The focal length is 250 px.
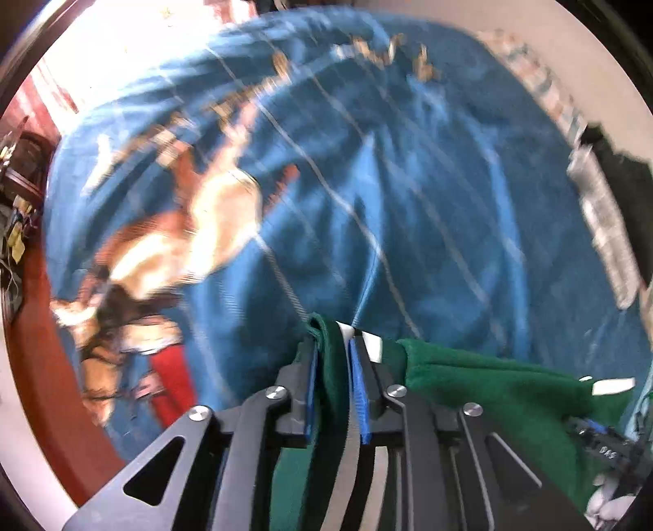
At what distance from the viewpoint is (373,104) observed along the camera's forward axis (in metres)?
0.222

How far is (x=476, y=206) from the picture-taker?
0.210 meters

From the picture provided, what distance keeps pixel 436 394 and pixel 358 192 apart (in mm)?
158

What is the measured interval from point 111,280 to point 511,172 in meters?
0.439

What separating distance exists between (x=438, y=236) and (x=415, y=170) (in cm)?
6.7

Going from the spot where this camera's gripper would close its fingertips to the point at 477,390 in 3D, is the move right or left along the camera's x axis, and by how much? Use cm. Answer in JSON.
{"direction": "right", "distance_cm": 9.3}

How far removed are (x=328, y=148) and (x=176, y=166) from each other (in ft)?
0.447

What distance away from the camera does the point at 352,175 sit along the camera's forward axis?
0.651 feet

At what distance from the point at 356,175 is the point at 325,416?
0.180m

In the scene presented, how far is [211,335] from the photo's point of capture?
5.78 inches

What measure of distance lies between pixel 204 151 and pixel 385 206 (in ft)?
0.538

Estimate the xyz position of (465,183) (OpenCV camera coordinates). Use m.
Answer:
(0.142, -0.096, 0.215)

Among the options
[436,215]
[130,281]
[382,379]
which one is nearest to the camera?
[382,379]

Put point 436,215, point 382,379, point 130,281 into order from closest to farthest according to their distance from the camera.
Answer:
point 382,379 < point 130,281 < point 436,215

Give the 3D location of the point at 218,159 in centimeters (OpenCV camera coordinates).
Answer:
(-9.2, -10.0, 18.5)

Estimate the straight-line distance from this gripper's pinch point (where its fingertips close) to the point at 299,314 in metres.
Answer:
0.037

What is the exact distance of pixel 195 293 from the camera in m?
0.155

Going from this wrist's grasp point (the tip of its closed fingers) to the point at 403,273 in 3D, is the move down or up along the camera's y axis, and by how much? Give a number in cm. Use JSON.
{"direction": "up", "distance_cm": 3.8}

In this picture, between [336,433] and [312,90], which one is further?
[312,90]

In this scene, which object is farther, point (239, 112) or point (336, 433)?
point (239, 112)

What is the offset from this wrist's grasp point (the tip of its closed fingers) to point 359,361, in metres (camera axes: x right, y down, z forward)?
(0.014, -0.001, -0.034)

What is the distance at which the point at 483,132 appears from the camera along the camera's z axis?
0.805 ft

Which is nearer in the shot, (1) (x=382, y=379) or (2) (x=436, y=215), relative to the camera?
(1) (x=382, y=379)

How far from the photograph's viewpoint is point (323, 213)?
0.605ft

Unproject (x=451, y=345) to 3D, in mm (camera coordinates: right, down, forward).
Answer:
(98, 54, 174)

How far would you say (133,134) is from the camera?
0.171 m

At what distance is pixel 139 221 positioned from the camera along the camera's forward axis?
0.521 ft
